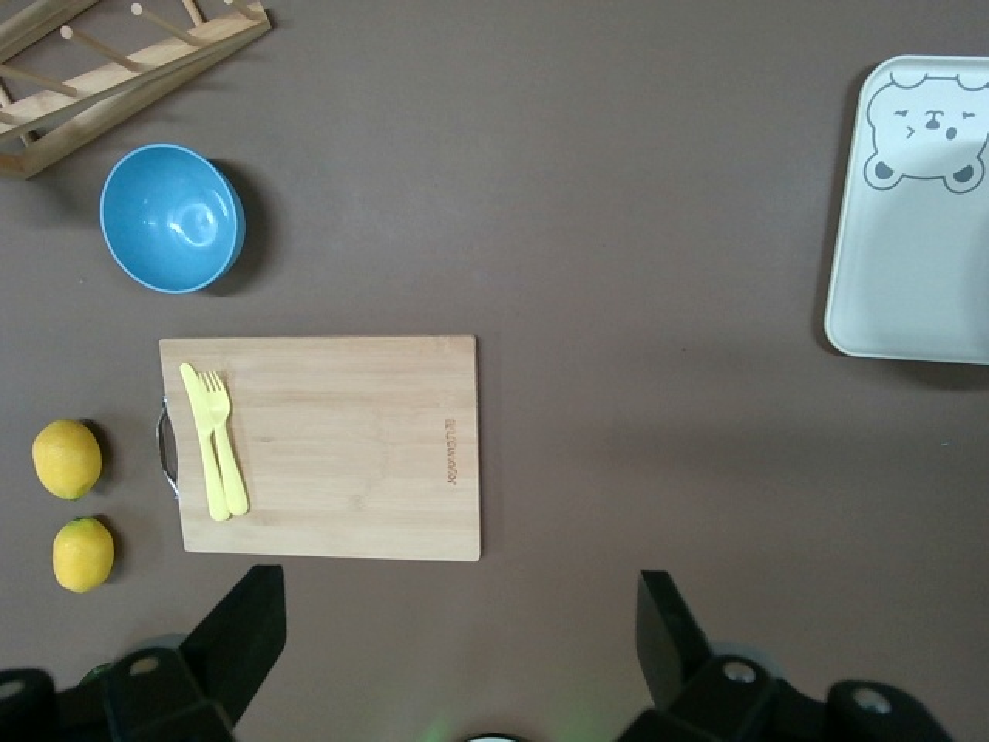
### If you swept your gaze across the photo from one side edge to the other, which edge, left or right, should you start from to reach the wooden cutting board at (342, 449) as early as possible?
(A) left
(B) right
(A) left

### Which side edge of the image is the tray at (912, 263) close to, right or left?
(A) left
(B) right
(B) right

